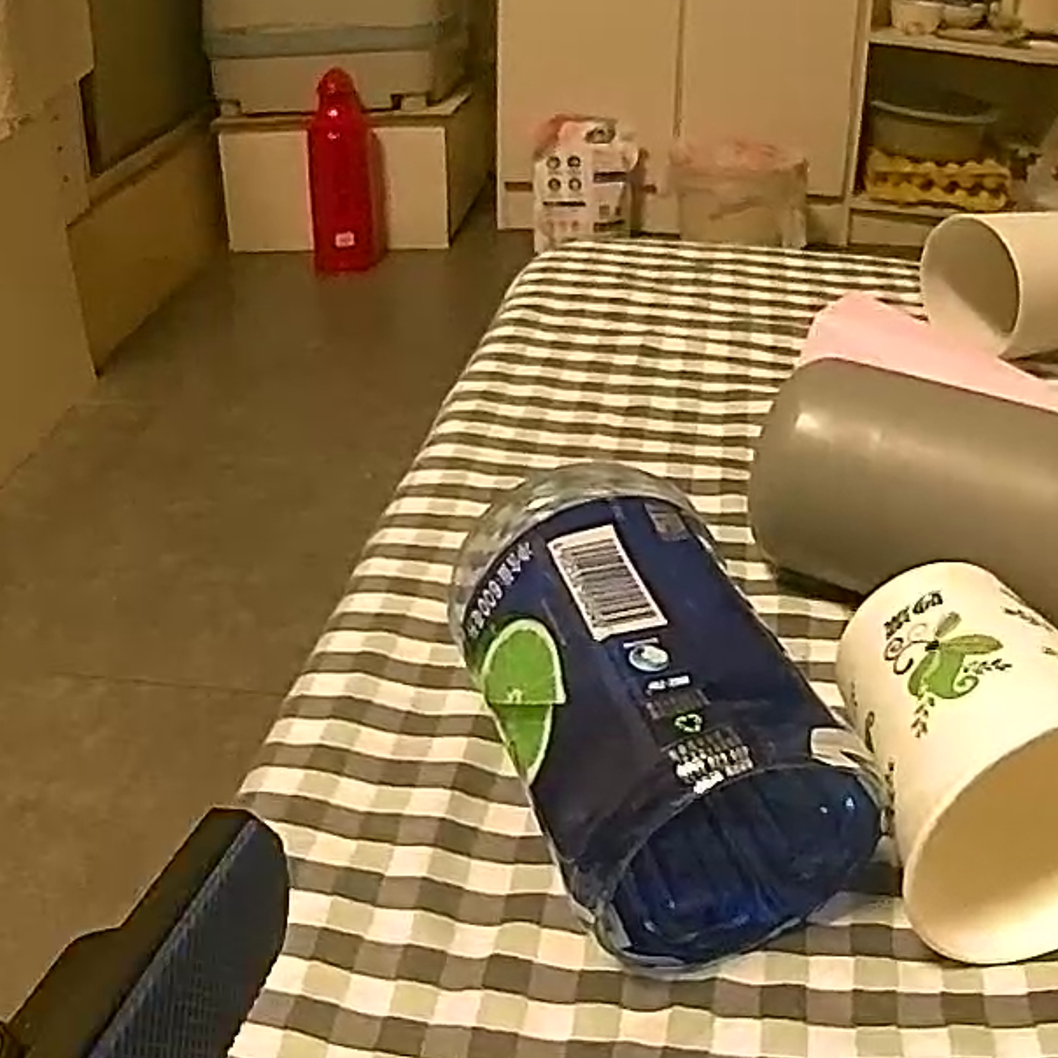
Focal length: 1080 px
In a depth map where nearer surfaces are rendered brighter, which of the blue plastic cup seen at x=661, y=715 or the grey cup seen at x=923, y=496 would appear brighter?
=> the blue plastic cup
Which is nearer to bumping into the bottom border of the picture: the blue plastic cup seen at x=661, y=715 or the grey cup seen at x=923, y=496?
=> the blue plastic cup
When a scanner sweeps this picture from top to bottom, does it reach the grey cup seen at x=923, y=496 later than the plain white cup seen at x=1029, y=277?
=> yes
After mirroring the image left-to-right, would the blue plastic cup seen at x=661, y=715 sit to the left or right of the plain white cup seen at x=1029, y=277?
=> right
